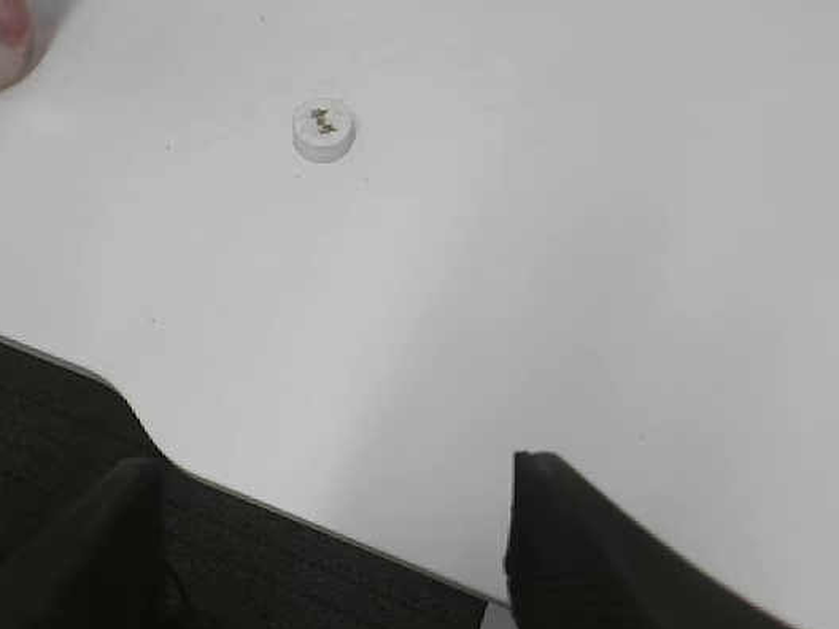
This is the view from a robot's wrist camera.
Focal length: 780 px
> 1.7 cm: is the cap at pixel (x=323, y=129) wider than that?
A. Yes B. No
A
